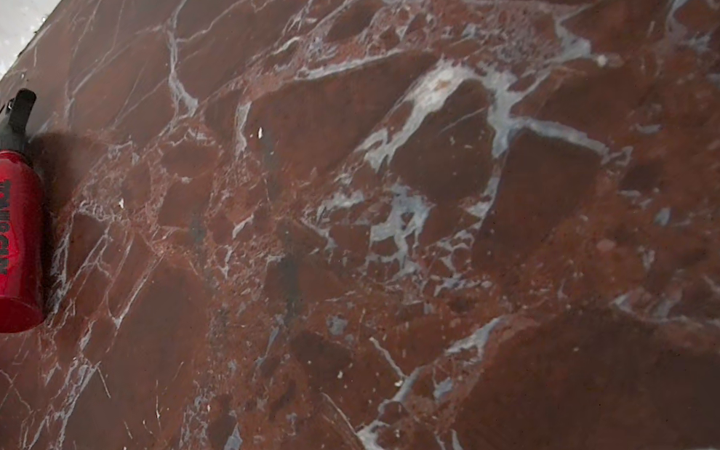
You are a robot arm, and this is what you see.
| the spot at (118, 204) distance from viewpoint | 29.0 centimeters |
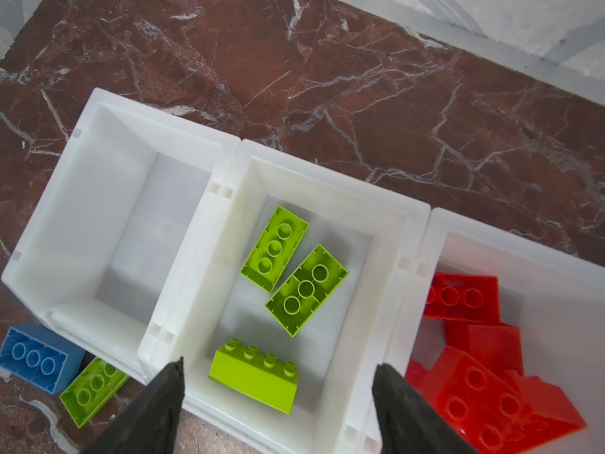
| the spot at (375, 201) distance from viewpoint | 15.5 centimeters |
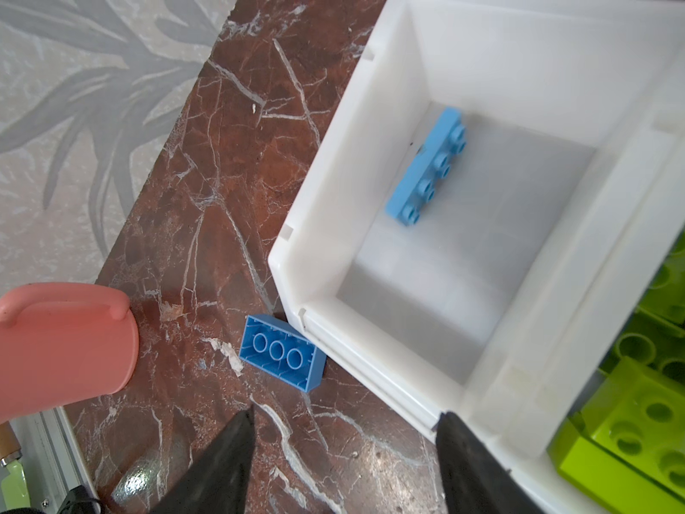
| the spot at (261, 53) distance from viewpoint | 27.8 centimeters |
